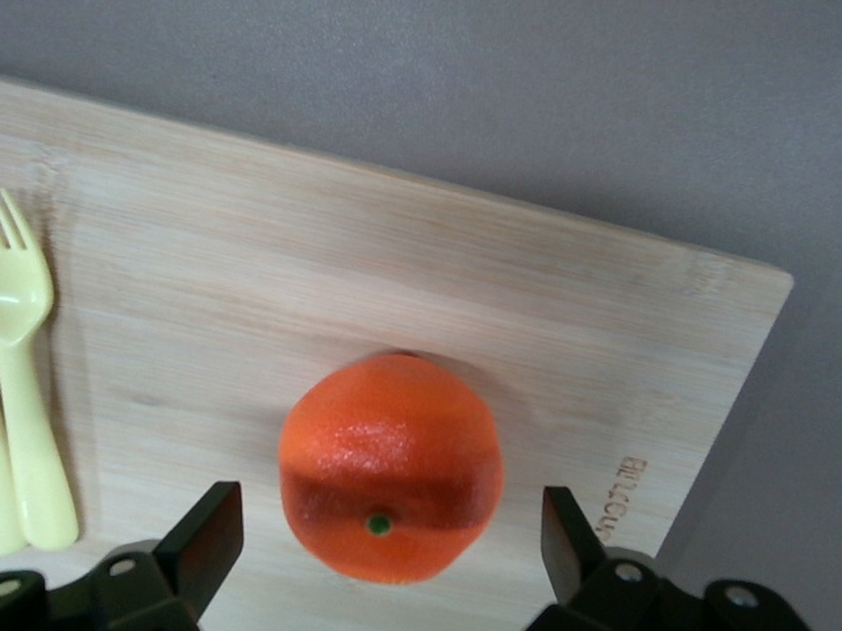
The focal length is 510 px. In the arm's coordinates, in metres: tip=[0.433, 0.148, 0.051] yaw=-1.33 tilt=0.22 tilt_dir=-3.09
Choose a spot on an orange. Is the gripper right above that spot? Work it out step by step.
Orange: pixel (391, 466)
Where the gripper would land: (393, 513)
Offset right in the picture ≈ 0.001 m
Offset up in the picture ≈ 0.024 m
Picture right, in the arm's axes = (cos(yaw), sin(yaw)) = (cos(-1.33), sin(-1.33)) = (0.238, -0.971)
Picture up, in the arm's axes = (-sin(yaw), cos(yaw)) = (0.971, 0.238)
Move = offset right × picture right + offset up × picture up = 0.001 × (0.238, -0.971) + 0.024 × (0.971, 0.238) = (0.024, 0.005) m
Target = tip + move = (0.433, 0.148) + (0.024, 0.005) = (0.457, 0.153) m
Distance to move = √(0.024² + 0.005²) = 0.025 m
Lined up (within 0.02 m)? 0.025 ≥ 0.02, so no
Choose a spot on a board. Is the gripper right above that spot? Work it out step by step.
Board: pixel (395, 250)
Where the gripper would land: (393, 513)
Offset right in the picture ≈ 0.000 m
Offset up in the picture ≈ 0.078 m
Picture right, in the arm's axes = (cos(yaw), sin(yaw)) = (cos(-1.33), sin(-1.33)) = (0.238, -0.971)
Picture up, in the arm's axes = (-sin(yaw), cos(yaw)) = (0.971, 0.238)
Move = offset right × picture right + offset up × picture up = 0.000 × (0.238, -0.971) + 0.078 × (0.971, 0.238) = (0.076, 0.019) m
Target = tip + move = (0.433, 0.148) + (0.076, 0.019) = (0.509, 0.167) m
Distance to move = √(0.076² + 0.019²) = 0.078 m
Lined up (within 0.02 m)? 0.078 ≥ 0.02, so no
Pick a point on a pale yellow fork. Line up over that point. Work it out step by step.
Pale yellow fork: pixel (29, 395)
Where the gripper would land: (393, 513)
Offset right in the picture ≈ -0.145 m
Offset up in the picture ≈ 0.025 m
Picture right, in the arm's axes = (cos(yaw), sin(yaw)) = (cos(-1.33), sin(-1.33)) = (0.238, -0.971)
Picture up, in the arm's axes = (-sin(yaw), cos(yaw)) = (0.971, 0.238)
Move = offset right × picture right + offset up × picture up = -0.145 × (0.238, -0.971) + 0.025 × (0.971, 0.238) = (-0.010, 0.147) m
Target = tip + move = (0.433, 0.148) + (-0.010, 0.147) = (0.423, 0.295) m
Distance to move = √((-0.010)² + 0.147²) = 0.147 m
Lined up already (within 0.02 m)? 0.147 ≥ 0.02, so no
